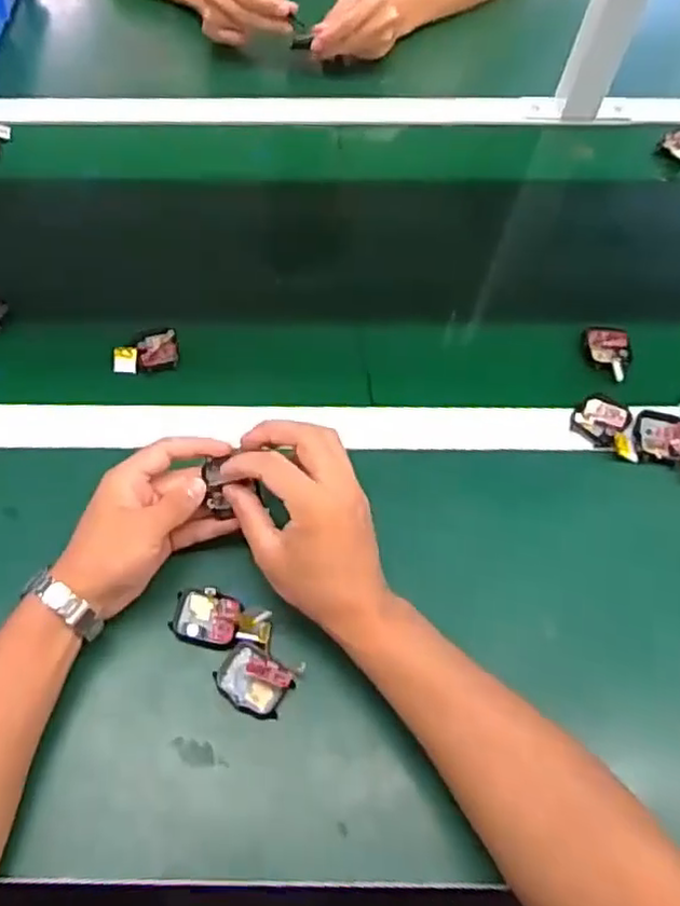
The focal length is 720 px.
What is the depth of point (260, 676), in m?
0.463
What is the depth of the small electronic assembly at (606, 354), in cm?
62.4
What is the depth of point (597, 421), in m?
0.574
